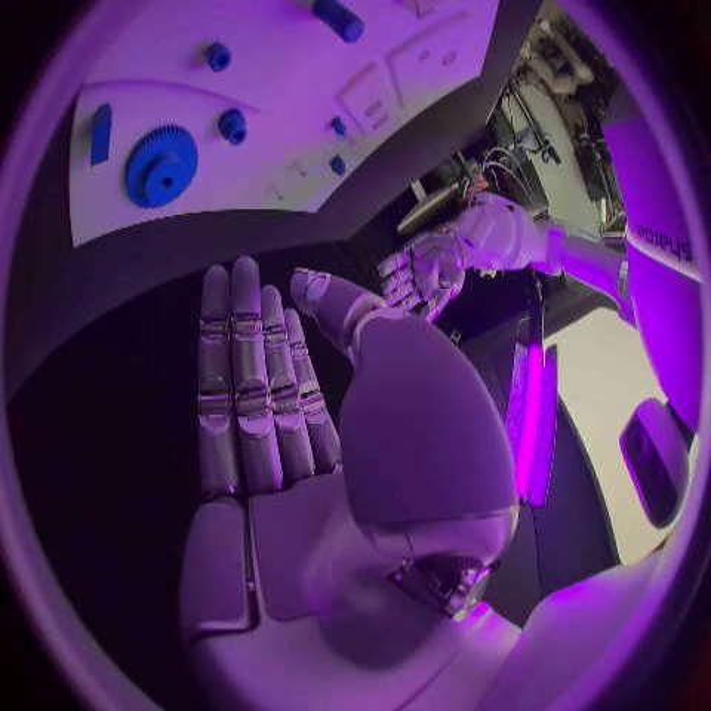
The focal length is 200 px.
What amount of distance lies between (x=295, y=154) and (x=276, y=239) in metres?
0.20

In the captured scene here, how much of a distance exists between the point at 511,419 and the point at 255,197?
0.62m

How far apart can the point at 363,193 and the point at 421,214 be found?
126.3 cm

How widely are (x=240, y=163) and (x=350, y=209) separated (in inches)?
15.23

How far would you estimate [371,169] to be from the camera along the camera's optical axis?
34.3 centimetres

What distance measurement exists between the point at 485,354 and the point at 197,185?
2597mm

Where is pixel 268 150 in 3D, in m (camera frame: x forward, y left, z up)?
(0.161, 0.088, 0.177)

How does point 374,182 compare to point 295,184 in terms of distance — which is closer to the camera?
point 295,184

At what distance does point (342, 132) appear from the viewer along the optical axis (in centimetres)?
18.3

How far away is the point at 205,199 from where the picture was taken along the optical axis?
15.5 centimetres

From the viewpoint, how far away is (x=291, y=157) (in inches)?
7.62

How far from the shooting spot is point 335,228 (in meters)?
0.56

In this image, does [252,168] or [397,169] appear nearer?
[252,168]

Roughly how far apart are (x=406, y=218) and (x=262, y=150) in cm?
160.4

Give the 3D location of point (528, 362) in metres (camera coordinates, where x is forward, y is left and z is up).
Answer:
(0.431, -0.500, -0.014)

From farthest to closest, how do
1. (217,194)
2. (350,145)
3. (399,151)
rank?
(399,151) → (350,145) → (217,194)

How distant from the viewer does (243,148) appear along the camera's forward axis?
0.14m

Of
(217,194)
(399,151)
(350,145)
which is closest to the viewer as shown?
(217,194)

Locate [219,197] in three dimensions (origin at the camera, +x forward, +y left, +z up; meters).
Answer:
(0.170, 0.146, 0.142)

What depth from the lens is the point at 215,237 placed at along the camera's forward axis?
0.23 meters

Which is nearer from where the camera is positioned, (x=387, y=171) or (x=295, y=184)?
(x=295, y=184)

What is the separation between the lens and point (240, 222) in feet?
0.79

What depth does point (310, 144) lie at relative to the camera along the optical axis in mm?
192
